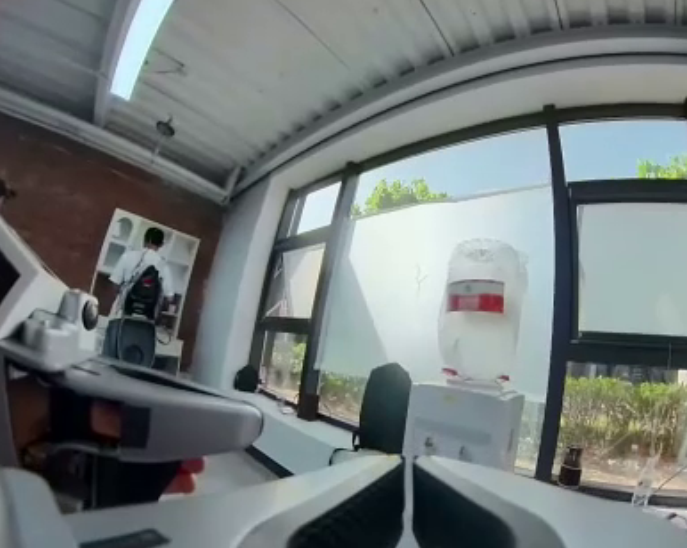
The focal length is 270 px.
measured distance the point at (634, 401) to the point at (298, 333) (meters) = 2.32
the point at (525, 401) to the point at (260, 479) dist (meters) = 1.68
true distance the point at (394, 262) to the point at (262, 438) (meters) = 1.56
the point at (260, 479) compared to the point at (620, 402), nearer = point at (620, 402)
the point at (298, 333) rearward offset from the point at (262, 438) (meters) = 0.59
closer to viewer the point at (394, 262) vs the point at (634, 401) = point at (634, 401)
